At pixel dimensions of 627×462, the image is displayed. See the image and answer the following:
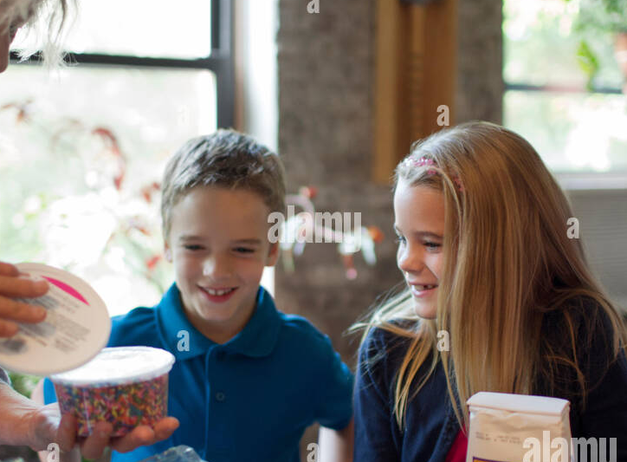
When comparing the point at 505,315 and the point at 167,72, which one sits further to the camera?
the point at 167,72

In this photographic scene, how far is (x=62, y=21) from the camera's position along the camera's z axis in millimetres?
1196

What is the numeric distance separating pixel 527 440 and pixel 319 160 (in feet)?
5.99

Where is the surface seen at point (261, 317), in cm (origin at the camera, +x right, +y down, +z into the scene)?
(-10, 17, 174)

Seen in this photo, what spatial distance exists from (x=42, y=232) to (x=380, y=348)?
1301 mm

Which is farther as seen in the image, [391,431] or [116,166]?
[116,166]

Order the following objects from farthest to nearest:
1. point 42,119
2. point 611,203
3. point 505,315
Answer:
point 611,203 > point 42,119 > point 505,315

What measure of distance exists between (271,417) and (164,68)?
138cm

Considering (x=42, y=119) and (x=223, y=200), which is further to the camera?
(x=42, y=119)

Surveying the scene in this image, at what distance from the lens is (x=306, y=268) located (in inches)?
106

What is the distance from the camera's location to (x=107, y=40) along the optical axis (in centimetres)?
263

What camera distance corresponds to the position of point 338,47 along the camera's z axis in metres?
2.74

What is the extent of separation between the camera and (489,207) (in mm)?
1493

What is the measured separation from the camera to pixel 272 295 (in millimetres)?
2654

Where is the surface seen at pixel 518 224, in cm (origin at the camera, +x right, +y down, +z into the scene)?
(34, -1, 150)

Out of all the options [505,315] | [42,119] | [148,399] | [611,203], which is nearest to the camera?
[148,399]

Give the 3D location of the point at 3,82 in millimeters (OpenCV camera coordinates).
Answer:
(-853, -406, 2472)

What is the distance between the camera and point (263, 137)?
8.90 feet

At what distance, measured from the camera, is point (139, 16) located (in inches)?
105

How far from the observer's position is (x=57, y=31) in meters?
1.21

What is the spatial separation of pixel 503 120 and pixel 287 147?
95 centimetres

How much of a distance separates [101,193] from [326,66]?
77cm

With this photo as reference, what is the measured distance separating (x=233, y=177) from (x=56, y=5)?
57cm
